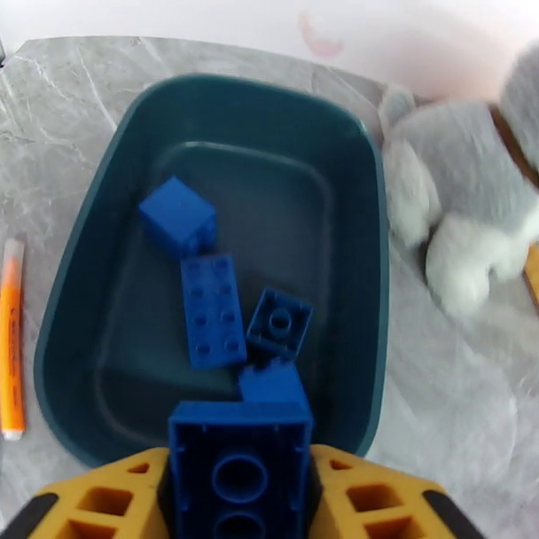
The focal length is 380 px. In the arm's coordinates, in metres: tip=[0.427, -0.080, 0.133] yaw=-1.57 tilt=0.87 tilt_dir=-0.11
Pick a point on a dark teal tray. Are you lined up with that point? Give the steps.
Dark teal tray: at (84, 292)
Spot straight below the gripper: (250, 460)
Gap right in the image ≈ -0.076 m
Gap up in the image ≈ 0.074 m
Image right, in the arm's axes = (cos(yaw), sin(yaw)) = (cos(-1.57), sin(-1.57)) = (0.001, -1.000)
Image up, in the arm's axes = (-sin(yaw), cos(yaw)) = (1.000, 0.001)
Move = gap right × image right + gap up × image up = -0.076 × (0.001, -1.000) + 0.074 × (1.000, 0.001) = (0.074, 0.076) m
Target = tip + move = (0.427, -0.080) + (0.074, 0.076) = (0.501, -0.004) m
Distance to move = √(0.074² + 0.076²) = 0.106 m
Lined up (within 0.02 m)? 0.106 ≥ 0.02, so no
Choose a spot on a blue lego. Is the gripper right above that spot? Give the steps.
Blue lego: at (239, 439)
Spot straight below the gripper: (250, 460)
Gap right in the image ≈ -0.004 m
Gap up in the image ≈ 0.007 m
Image right, in the arm's axes = (cos(yaw), sin(yaw)) = (cos(-1.57), sin(-1.57)) = (0.001, -1.000)
Image up, in the arm's axes = (-sin(yaw), cos(yaw)) = (1.000, 0.001)
Move = gap right × image right + gap up × image up = -0.004 × (0.001, -1.000) + 0.007 × (1.000, 0.001) = (0.007, 0.004) m
Target = tip + move = (0.427, -0.080) + (0.007, 0.004) = (0.434, -0.076) m
Distance to move = √(0.007² + 0.004²) = 0.008 m
Lined up (within 0.02 m)? 0.008 < 0.02, so yes
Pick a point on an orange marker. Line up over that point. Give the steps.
Orange marker: at (10, 338)
Spot straight below the gripper: (250, 460)
Gap right in the image ≈ -0.134 m
Gap up in the image ≈ 0.051 m
Image right, in the arm's axes = (cos(yaw), sin(yaw)) = (cos(-1.57), sin(-1.57)) = (0.001, -1.000)
Image up, in the arm's axes = (-sin(yaw), cos(yaw)) = (1.000, 0.001)
Move = gap right × image right + gap up × image up = -0.134 × (0.001, -1.000) + 0.051 × (1.000, 0.001) = (0.051, 0.134) m
Target = tip + move = (0.427, -0.080) + (0.051, 0.134) = (0.478, 0.054) m
Distance to move = √(0.051² + 0.134²) = 0.143 m
Lined up already (within 0.02 m)? 0.143 ≥ 0.02, so no
